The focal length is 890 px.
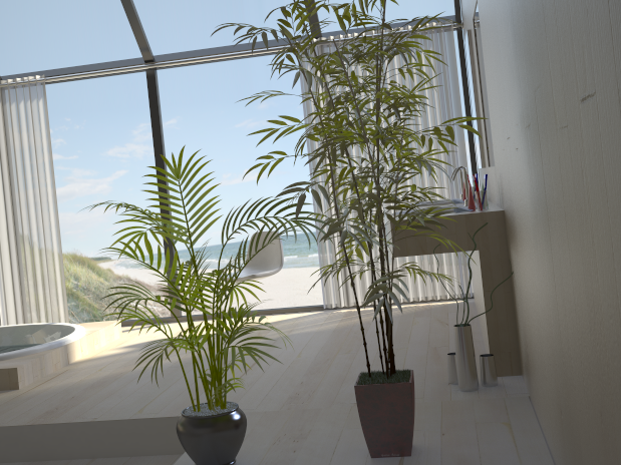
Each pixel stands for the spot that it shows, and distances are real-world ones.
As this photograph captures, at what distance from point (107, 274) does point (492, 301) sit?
13.6 meters

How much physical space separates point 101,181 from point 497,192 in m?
13.1

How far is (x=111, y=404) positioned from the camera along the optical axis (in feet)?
14.6

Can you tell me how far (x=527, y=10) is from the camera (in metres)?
2.31

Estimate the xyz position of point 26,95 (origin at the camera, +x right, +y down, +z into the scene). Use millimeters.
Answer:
(-2314, -1114, 7109)

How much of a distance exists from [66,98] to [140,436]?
43.9ft

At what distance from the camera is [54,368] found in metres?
5.51

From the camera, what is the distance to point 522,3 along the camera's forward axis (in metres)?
2.41

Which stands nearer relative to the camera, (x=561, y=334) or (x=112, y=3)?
(x=561, y=334)

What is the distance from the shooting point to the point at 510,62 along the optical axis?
299cm

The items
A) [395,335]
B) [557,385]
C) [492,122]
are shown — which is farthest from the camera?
[395,335]

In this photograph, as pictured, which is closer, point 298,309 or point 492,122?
point 492,122

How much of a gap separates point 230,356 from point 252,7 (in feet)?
42.1

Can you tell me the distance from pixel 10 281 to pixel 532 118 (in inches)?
226

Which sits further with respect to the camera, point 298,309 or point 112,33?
point 112,33

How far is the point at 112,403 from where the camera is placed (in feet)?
14.7

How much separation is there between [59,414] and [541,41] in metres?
3.16

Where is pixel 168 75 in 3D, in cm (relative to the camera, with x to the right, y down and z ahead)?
(-278, -306, 1707)

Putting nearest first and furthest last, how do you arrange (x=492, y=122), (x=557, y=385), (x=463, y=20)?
(x=557, y=385)
(x=492, y=122)
(x=463, y=20)

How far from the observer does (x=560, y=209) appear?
2098 mm

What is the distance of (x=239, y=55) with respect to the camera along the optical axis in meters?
6.82

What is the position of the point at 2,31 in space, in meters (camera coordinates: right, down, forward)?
(-5.64, -3.68, 15.90)

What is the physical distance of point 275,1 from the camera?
17.1 m
